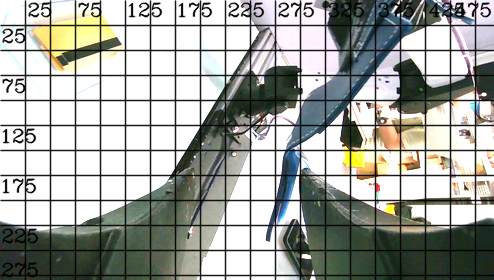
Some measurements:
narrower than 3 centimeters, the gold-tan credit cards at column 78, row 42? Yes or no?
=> no
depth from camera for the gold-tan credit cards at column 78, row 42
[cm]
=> 32.8 centimeters.
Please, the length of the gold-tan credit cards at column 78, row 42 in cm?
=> I'd put the gold-tan credit cards at column 78, row 42 at 9.6 centimeters.
